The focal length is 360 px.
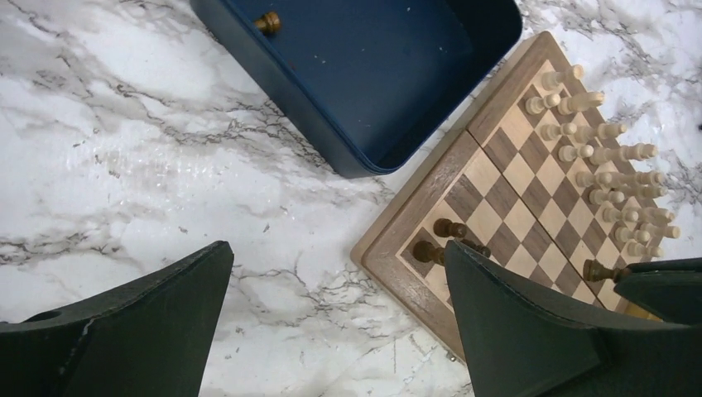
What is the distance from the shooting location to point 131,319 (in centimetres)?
8.1

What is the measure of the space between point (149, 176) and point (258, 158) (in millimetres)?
72

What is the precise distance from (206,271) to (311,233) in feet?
0.512

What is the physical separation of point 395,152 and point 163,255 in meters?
0.181

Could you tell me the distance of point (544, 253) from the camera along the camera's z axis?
34.2 centimetres

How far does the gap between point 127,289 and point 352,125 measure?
8.61 inches

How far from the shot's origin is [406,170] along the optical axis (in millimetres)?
309

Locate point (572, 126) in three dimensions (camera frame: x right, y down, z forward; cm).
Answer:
(19.3, -6.8, 31.5)

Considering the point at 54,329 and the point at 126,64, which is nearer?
the point at 54,329

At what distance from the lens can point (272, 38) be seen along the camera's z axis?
0.260 m

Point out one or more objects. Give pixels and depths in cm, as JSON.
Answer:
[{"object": "marble table", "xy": [124, 149], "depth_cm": 22.8}]

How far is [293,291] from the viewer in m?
0.273

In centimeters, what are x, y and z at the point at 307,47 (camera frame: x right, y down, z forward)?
(-3.6, -11.8, 27.1)

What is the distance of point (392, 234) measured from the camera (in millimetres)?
277

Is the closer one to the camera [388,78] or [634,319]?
[634,319]

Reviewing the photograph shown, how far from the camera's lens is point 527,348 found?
7.9 centimetres

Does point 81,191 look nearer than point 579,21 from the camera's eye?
Yes

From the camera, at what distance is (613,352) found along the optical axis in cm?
5.4
